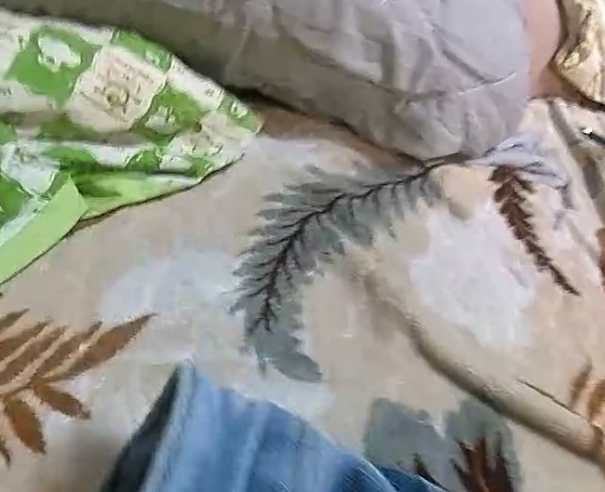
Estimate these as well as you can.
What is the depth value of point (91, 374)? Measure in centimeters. 20.8 centimetres
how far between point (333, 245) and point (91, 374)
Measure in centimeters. 14.6 centimetres
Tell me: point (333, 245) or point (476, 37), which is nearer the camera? Point (333, 245)
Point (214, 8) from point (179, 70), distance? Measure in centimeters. 4.3 centimetres
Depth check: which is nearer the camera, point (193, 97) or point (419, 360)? Point (419, 360)
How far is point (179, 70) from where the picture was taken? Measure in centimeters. 31.7 centimetres
